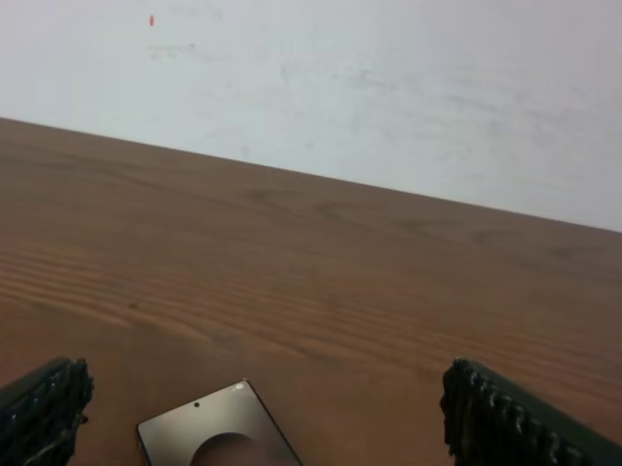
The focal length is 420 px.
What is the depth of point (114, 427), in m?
0.248
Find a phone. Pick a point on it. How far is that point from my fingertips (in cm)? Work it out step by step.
Where the fingertips would meet: at (264, 382), depth ≈ 9.5 cm
Phone: at (219, 431), depth ≈ 24.6 cm
Ahead = object depth - fingertip depth = 24.6 - 9.5 = 15.1 cm
Right of the fingertips ≈ -2.8 cm
Down from the fingertips ≈ 8.3 cm
Distance = sqrt(ahead^2 + right^2 + down^2) = sqrt(15.1^2 + (-2.8)^2 + 8.3^2) = 17.5 cm
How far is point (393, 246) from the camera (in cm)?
48.3
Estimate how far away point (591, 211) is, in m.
0.624
